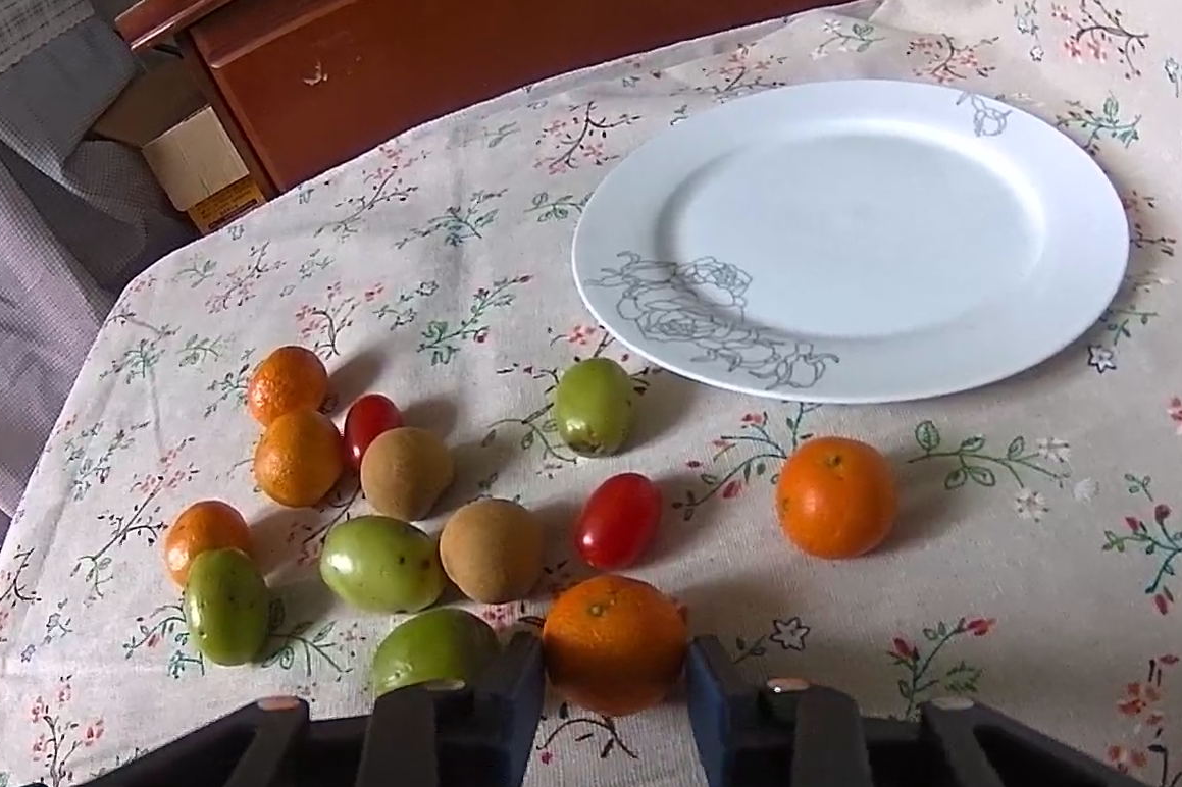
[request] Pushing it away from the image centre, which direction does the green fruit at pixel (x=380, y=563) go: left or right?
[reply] left
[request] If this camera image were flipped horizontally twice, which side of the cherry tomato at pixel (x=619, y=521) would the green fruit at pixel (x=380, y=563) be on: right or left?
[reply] left
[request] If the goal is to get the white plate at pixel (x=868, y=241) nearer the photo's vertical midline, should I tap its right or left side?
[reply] right
